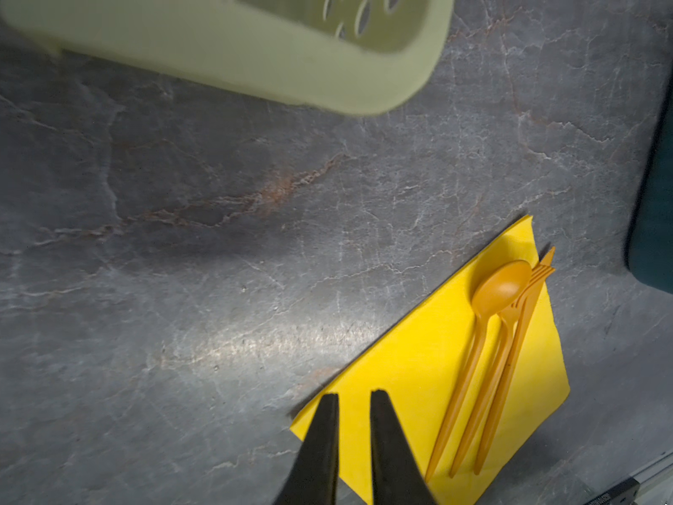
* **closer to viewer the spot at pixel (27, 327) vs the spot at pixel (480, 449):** The spot at pixel (27, 327).
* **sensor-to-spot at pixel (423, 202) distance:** 16.2 cm.
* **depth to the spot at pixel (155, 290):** 12.7 cm.
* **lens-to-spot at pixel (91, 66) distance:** 10.2 cm.
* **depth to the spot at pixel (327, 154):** 13.7 cm.
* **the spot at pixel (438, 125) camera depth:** 15.3 cm.
